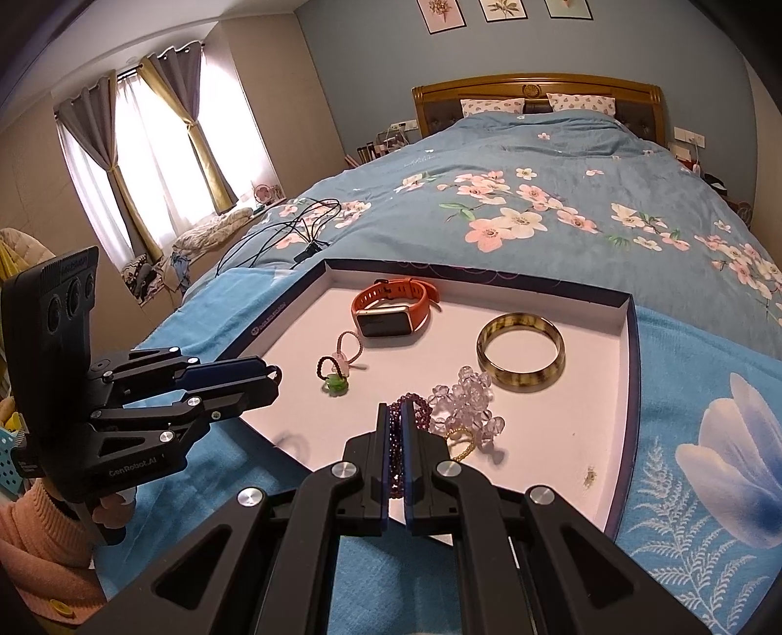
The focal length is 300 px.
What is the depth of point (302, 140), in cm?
214.6
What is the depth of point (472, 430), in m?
0.16
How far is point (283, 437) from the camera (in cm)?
19.6
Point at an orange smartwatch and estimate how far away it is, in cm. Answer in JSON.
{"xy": [395, 320], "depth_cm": 22.9}
